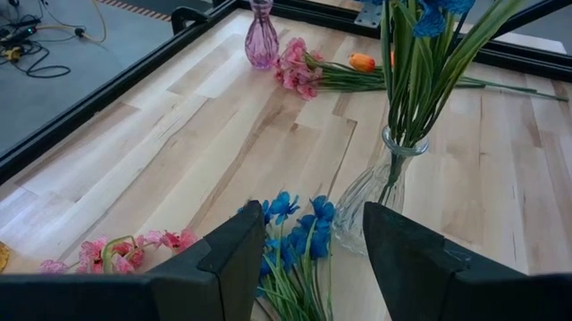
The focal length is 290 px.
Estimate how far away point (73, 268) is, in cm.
28.2
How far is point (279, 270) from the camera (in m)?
0.26
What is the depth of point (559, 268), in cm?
30.3
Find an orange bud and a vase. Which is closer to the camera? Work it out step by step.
Orange bud: pixel (362, 61), depth: about 49.7 cm
Vase: pixel (378, 186), depth: about 25.9 cm
Comparison: 25.9 < 49.7
Closer to the camera: vase
